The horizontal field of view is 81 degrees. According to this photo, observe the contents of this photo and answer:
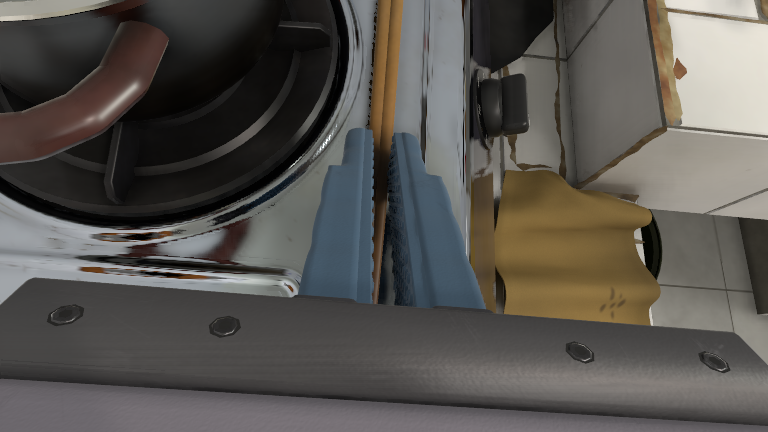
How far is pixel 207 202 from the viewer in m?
0.238

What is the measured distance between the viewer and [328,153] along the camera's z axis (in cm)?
25.2

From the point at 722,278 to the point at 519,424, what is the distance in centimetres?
133.6

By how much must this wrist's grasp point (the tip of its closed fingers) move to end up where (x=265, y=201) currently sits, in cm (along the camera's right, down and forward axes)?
(-6.1, 2.0, 3.3)

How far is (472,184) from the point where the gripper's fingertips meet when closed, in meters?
0.086

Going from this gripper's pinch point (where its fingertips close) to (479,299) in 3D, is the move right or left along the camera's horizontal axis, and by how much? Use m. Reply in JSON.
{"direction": "right", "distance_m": 0.023}

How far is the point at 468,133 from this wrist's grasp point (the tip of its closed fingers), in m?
0.085

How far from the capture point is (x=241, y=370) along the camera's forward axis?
0.064 meters

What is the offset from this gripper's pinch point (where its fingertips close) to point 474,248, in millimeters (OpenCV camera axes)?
(54, 47, 56)

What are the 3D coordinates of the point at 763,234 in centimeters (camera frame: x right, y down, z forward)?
(92.1, 4.5, 109.3)

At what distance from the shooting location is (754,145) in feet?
0.929

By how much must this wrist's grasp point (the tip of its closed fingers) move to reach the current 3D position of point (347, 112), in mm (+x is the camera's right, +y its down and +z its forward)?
(-19, -32, 54)

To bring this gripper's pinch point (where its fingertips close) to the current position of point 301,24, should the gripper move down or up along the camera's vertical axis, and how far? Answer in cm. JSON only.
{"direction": "up", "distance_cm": 7.9}

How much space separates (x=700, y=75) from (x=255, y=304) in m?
0.317

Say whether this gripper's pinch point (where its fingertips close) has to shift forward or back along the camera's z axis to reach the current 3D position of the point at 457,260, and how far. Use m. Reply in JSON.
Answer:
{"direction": "back", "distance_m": 0.091}

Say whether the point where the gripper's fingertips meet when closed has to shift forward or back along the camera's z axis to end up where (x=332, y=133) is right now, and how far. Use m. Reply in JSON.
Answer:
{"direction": "forward", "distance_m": 0.048}

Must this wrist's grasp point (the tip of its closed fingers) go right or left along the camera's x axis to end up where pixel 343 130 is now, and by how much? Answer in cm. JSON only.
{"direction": "left", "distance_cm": 2.1}

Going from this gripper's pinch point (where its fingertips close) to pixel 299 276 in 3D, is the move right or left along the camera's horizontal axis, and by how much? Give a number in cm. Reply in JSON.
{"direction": "left", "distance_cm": 4.1}

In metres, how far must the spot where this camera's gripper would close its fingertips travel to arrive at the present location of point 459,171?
0.068
